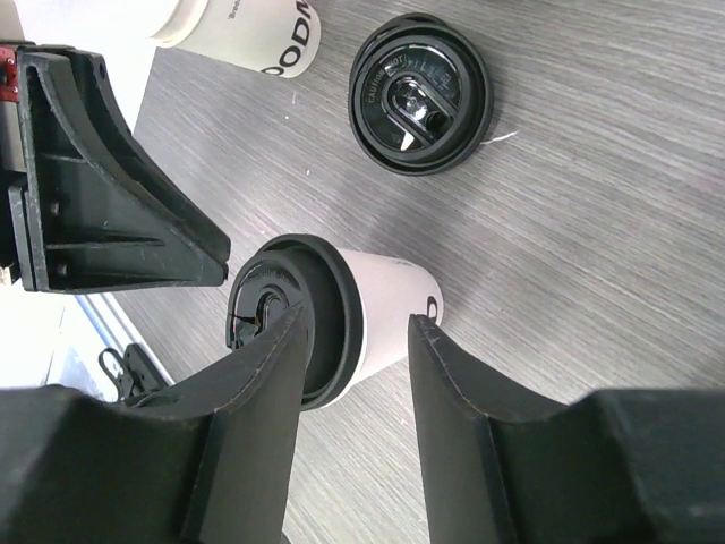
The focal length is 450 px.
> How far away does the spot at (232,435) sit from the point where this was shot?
About 2.6 inches from the camera.
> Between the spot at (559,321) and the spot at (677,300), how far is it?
Straight line: 2.3 inches.
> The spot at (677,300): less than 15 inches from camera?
yes
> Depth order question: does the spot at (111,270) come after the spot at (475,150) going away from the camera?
no
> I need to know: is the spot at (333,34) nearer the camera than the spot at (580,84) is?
no
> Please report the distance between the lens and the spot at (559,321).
It's about 10.0 inches away.
